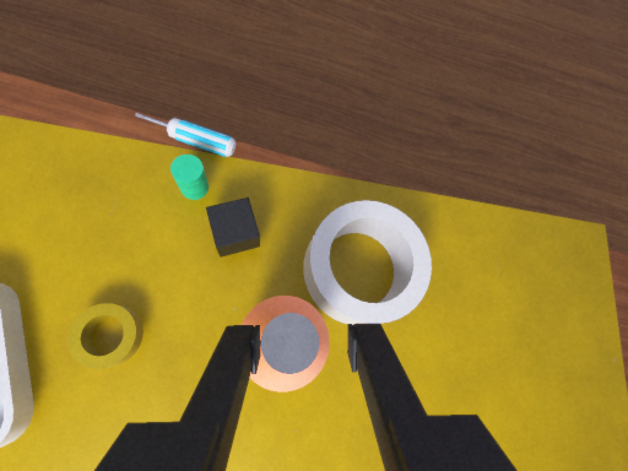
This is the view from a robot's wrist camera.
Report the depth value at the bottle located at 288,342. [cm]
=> 18.1 cm
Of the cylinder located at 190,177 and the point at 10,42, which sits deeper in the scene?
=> the point at 10,42
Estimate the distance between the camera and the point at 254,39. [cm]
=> 131.4 cm
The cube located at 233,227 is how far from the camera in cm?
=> 30.7 cm
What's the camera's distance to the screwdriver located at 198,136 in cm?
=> 34.6 cm
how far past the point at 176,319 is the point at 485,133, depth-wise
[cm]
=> 104.1 cm
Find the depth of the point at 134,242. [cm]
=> 32.8 cm
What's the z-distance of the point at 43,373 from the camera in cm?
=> 28.9 cm
